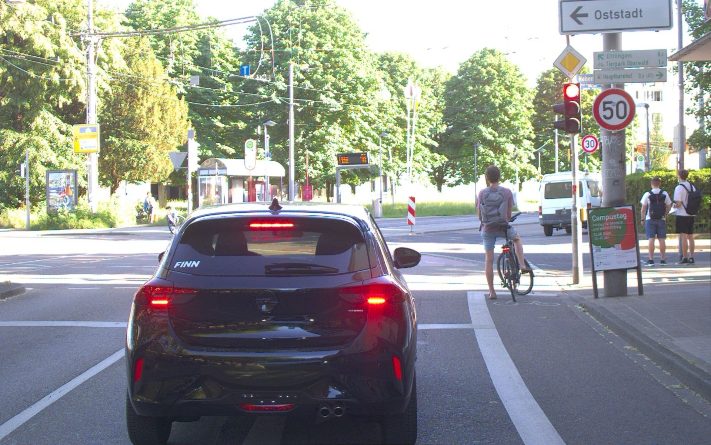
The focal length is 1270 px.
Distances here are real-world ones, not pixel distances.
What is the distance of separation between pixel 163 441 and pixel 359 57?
6892 cm

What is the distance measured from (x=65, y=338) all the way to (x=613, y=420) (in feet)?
21.2

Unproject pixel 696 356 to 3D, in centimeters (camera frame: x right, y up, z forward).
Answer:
(291, -117, 1077)

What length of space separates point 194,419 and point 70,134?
5471cm

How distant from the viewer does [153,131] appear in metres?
63.8

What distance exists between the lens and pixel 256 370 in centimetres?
691

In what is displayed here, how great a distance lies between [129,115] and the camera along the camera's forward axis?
64.0 metres

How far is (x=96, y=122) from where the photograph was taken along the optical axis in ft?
216

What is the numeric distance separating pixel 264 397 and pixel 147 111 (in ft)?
187

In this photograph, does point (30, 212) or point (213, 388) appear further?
point (30, 212)

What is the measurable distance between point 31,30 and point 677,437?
5337cm

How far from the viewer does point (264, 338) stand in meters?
6.94

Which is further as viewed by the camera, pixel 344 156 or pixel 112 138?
pixel 344 156

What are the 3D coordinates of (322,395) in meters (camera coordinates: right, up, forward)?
(-0.16, -0.94, 6.74)

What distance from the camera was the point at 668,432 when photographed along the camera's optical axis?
26.7 ft

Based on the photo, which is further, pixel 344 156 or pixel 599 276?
pixel 344 156

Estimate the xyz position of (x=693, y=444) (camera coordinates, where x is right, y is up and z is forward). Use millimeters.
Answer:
(2068, -1368, 7717)

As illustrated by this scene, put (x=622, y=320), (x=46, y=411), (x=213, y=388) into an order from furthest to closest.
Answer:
(x=622, y=320), (x=46, y=411), (x=213, y=388)

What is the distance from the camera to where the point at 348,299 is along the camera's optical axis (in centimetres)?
703

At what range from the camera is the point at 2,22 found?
56585mm

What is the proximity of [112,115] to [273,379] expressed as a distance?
2298 inches

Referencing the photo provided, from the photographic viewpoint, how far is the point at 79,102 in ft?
212

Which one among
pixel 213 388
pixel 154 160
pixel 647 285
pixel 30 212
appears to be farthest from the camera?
pixel 154 160
